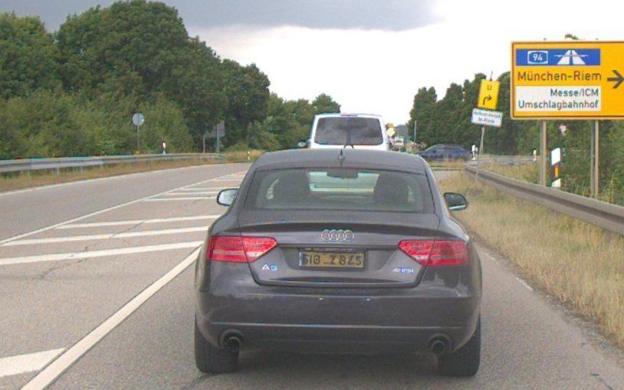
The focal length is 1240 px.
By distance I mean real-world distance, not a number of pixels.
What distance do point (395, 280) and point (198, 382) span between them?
4.83 ft

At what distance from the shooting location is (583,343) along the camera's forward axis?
919cm

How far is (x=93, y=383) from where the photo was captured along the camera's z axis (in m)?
7.73

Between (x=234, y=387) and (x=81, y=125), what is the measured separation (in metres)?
44.8

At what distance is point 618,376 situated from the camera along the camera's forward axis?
26.0ft

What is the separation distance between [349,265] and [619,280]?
4.65 m

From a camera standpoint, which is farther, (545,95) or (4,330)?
(545,95)

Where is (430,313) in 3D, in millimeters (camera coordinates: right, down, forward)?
(665, 631, 6976)

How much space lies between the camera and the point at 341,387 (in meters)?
7.48

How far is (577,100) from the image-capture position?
965 inches

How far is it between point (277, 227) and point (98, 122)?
54.9 meters

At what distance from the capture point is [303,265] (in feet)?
23.4

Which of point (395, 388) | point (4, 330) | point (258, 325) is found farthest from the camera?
point (4, 330)

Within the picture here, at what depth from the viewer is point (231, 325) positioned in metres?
7.05

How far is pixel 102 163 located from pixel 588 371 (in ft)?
140

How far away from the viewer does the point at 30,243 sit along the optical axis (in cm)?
1720

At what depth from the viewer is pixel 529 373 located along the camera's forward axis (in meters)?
8.10

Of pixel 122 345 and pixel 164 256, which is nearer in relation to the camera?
pixel 122 345

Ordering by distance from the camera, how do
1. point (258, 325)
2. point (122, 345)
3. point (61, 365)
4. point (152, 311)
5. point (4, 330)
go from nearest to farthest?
point (258, 325)
point (61, 365)
point (122, 345)
point (4, 330)
point (152, 311)

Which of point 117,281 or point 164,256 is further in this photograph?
point 164,256

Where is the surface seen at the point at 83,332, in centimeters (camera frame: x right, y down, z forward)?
(-173, 99, 954)

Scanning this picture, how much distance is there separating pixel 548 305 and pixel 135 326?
379 cm

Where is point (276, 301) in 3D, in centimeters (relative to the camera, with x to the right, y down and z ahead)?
(-20, 57, 699)
